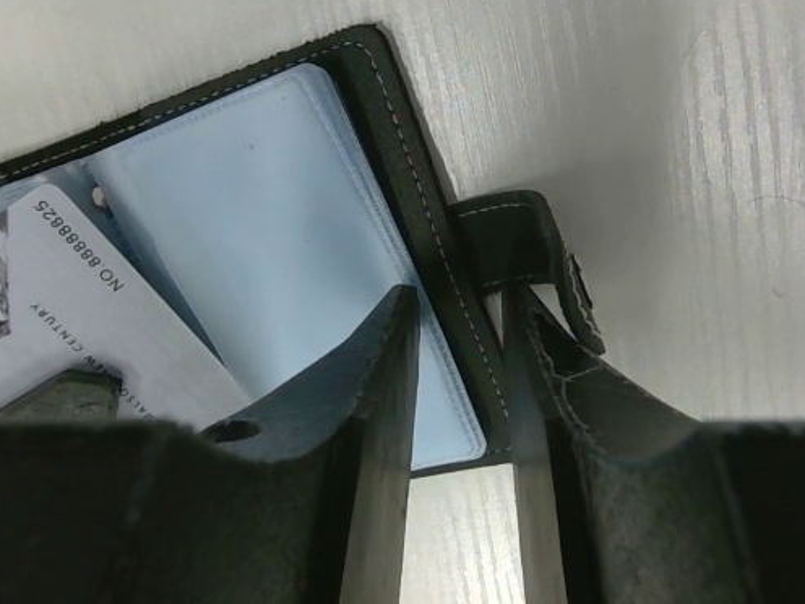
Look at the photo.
> fingers to the white card how far
(A) 77.1 cm
(B) 19.3 cm
(C) 38.6 cm
(D) 9.7 cm
(D)
> Along the tool's pointing axis, how far past the tip is the strap? Give it in centimetres.
0.8 cm.
